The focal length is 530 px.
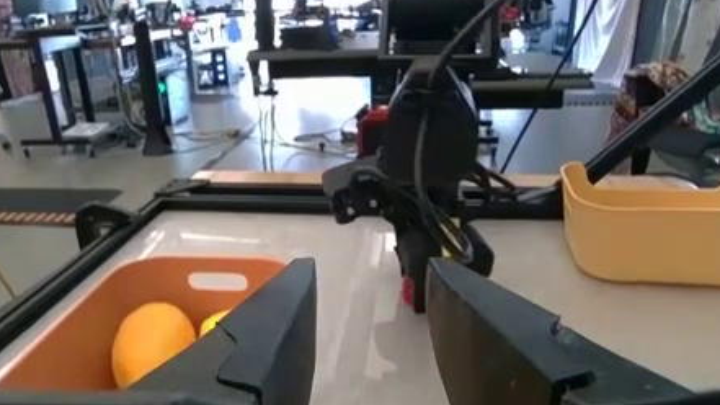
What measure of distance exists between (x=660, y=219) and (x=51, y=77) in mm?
4767

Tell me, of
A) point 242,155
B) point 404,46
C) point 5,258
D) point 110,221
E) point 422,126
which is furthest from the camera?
point 242,155

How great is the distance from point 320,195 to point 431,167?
403 millimetres

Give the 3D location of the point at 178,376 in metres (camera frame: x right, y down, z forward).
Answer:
(-0.021, 0.020, 0.060)

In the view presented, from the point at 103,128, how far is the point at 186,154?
85.5 centimetres

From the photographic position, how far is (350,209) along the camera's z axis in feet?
1.39

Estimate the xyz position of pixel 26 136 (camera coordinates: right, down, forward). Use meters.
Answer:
(-2.938, -0.584, 4.451)

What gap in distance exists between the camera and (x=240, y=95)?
17.591 feet

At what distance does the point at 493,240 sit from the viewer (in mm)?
611

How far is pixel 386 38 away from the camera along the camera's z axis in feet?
1.24

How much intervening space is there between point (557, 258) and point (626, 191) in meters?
0.12

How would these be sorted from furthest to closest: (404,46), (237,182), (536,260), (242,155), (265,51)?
(242,155)
(265,51)
(237,182)
(536,260)
(404,46)

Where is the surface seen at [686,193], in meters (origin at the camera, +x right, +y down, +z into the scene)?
(0.352, -0.010, 0.590)

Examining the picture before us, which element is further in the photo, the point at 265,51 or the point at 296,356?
the point at 265,51

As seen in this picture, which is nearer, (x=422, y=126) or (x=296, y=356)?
(x=296, y=356)

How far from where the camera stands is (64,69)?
4.37m

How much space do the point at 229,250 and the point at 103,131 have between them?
4.26 meters

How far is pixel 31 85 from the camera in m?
4.91

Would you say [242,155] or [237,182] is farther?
[242,155]

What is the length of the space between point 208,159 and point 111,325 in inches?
148.76

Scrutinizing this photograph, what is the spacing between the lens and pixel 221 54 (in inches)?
204.66

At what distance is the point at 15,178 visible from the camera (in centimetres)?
377.3

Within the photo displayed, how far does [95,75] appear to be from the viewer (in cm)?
461.7
